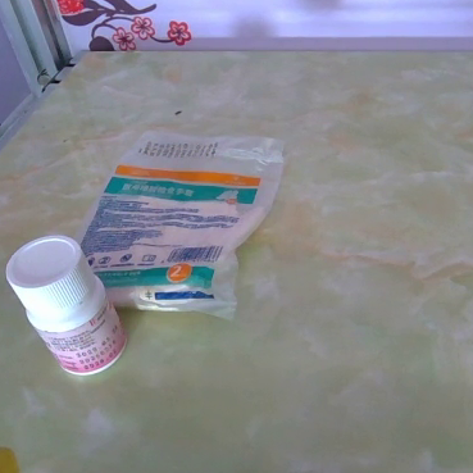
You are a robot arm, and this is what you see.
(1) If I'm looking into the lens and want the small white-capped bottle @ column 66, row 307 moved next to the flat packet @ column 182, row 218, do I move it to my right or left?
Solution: left
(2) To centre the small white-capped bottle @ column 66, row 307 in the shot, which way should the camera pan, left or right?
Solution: left
